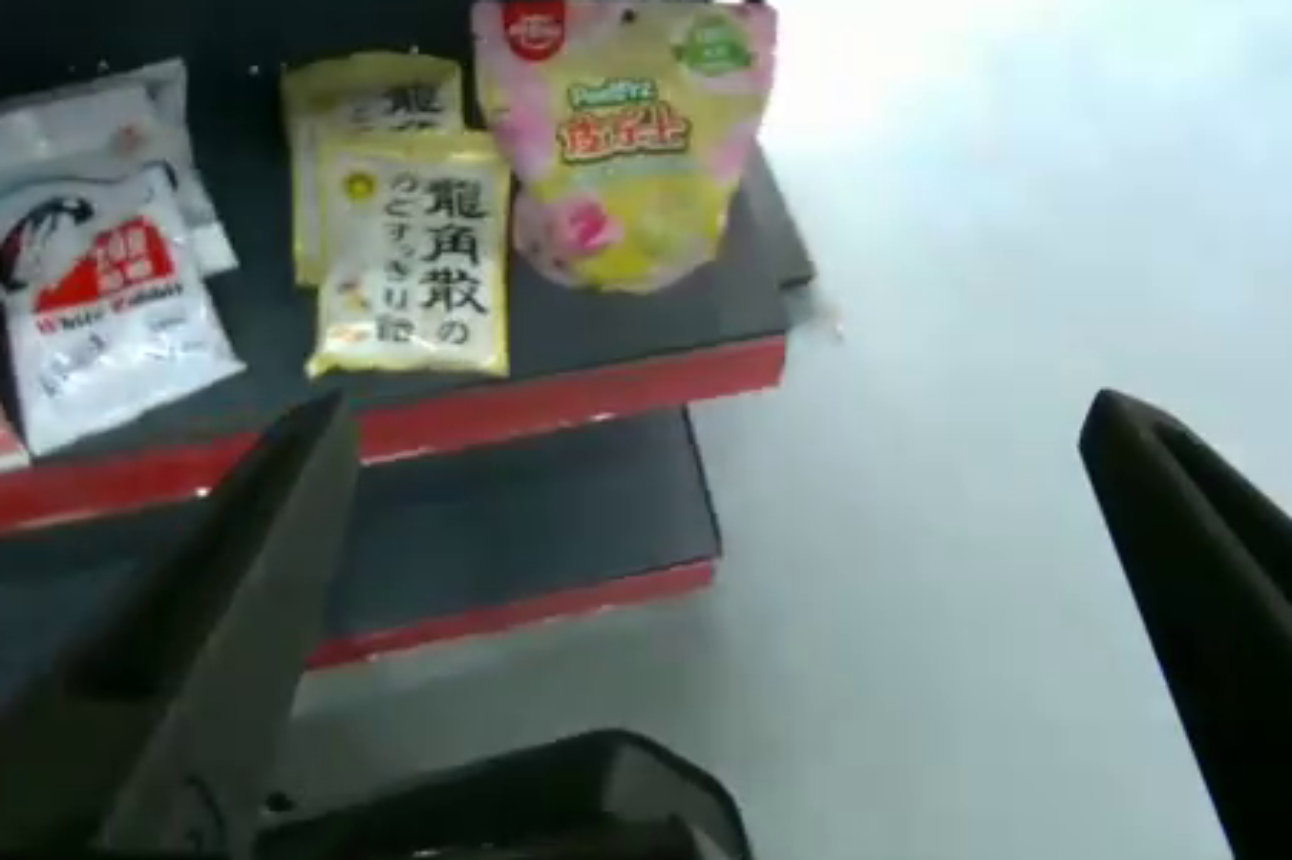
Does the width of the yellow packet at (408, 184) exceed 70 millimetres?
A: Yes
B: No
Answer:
A
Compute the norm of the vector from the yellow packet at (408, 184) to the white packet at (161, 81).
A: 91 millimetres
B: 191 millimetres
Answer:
B
